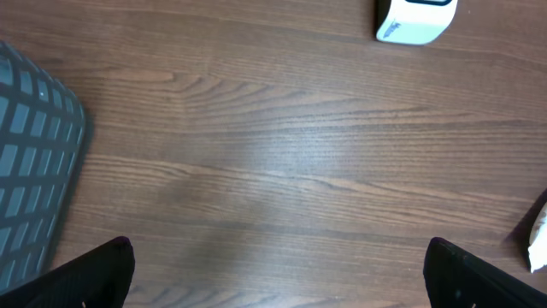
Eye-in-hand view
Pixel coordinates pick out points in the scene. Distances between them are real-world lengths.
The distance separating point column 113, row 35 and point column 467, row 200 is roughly 56 cm.
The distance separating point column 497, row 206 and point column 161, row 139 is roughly 50 cm.
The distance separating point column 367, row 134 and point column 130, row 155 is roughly 33 cm.
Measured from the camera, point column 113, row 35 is 38 cm away.
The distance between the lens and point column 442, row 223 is 40 cm.
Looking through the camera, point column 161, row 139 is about 37 cm away.
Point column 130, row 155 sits 37 cm from the camera.
